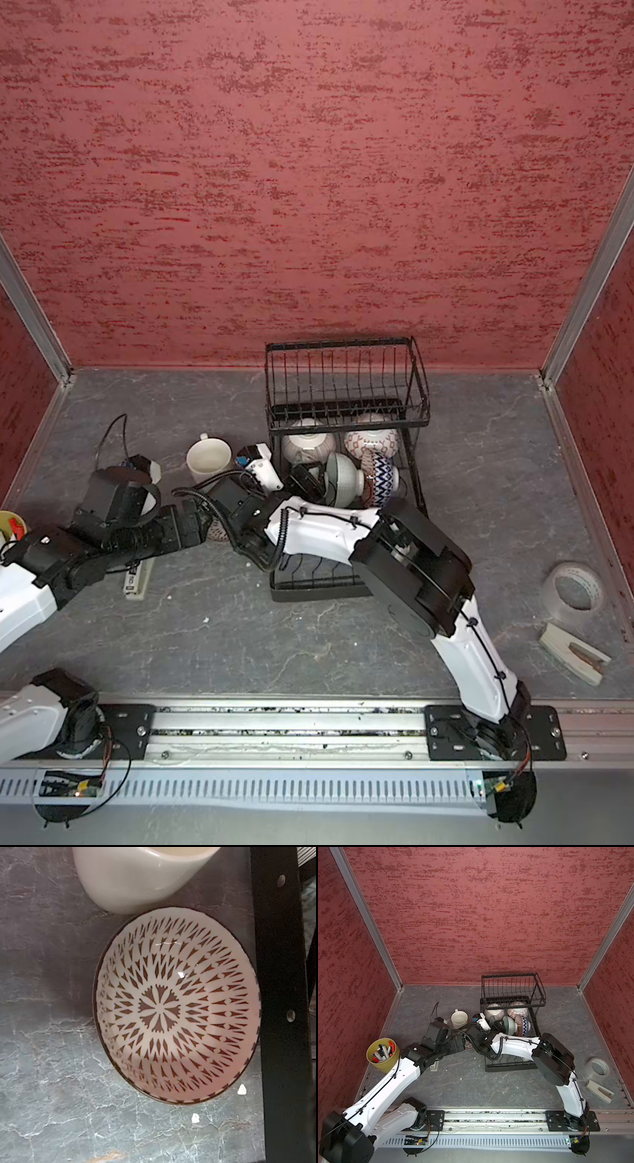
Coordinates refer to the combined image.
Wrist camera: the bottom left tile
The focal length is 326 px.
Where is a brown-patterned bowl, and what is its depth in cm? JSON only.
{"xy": [177, 1012], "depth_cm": 24.6}
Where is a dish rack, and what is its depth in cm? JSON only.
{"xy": [276, 868], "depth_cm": 24.8}
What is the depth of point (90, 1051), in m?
0.231
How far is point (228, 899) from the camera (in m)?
0.294
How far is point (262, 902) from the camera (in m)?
0.263
